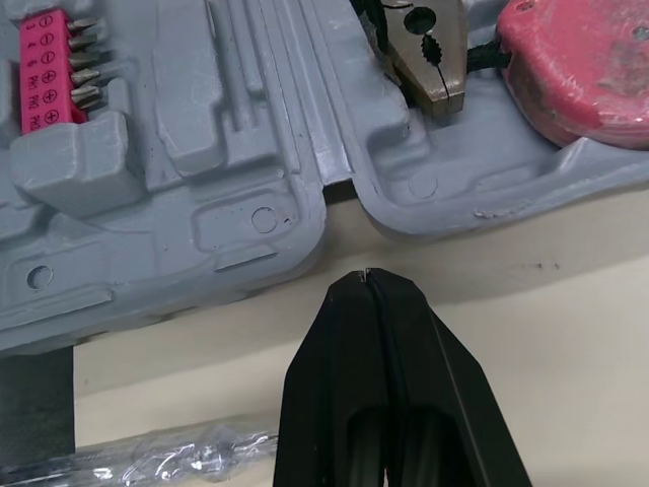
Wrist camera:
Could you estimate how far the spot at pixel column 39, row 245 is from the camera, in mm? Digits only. 119
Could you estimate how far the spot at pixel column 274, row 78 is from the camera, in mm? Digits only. 114
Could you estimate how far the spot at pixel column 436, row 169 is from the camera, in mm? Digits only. 111
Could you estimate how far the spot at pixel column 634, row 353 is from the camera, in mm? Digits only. 99
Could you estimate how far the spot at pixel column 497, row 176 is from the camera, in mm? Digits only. 109
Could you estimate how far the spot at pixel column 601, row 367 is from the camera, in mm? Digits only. 98
